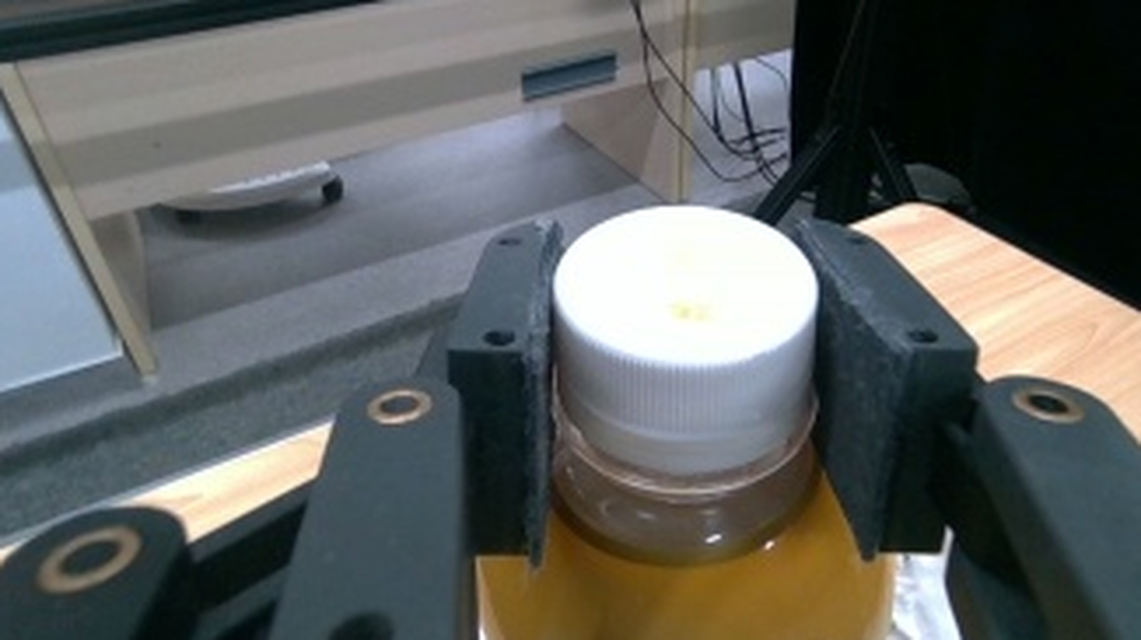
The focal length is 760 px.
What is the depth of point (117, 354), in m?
1.329
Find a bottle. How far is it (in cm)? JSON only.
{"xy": [705, 564], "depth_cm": 8.5}
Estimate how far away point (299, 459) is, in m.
0.428
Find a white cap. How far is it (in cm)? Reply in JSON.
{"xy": [684, 285], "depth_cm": 8.9}
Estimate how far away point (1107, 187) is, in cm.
130.8
